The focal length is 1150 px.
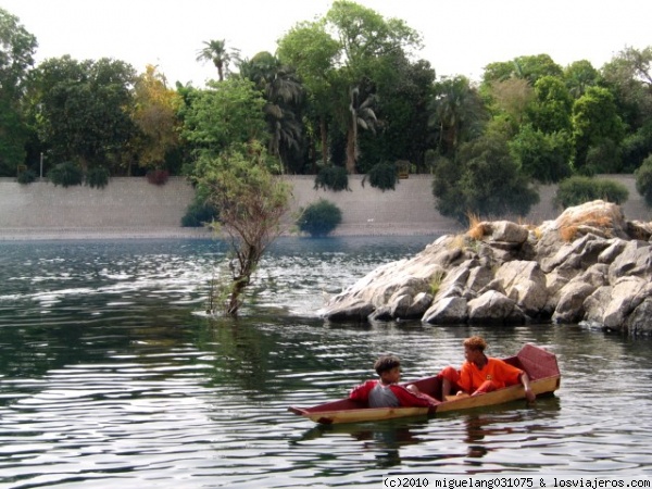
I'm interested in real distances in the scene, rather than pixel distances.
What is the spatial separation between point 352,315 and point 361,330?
2.42 metres

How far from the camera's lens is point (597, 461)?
13172 millimetres

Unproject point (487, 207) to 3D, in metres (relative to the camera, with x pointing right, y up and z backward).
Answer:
(10.98, 2.55, -78.19)

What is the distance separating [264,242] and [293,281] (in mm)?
12335

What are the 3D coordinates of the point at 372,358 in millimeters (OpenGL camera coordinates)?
(877, -2157, -21828)

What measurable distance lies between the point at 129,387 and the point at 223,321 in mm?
9997

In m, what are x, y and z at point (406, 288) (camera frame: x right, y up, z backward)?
(2.07, -1.12, -29.33)

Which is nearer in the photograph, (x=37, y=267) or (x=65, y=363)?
(x=65, y=363)

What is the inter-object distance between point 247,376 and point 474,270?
10.5 metres

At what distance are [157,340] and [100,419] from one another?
9086 millimetres

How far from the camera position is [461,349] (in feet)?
74.9

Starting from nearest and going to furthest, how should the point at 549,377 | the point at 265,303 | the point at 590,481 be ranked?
the point at 590,481 < the point at 549,377 < the point at 265,303

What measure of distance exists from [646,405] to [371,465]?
17.0ft

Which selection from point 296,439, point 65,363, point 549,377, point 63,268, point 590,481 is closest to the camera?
point 590,481

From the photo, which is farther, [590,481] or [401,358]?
[401,358]

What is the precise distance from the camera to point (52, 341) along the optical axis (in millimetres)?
24953

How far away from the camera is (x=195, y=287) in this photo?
39.4 metres

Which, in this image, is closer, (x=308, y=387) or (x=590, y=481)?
(x=590, y=481)

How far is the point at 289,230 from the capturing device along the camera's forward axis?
2805 cm

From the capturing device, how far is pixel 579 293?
27234 mm

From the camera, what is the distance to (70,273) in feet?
155

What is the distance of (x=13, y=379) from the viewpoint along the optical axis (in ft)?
64.6

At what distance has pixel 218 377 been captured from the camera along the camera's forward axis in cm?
1969
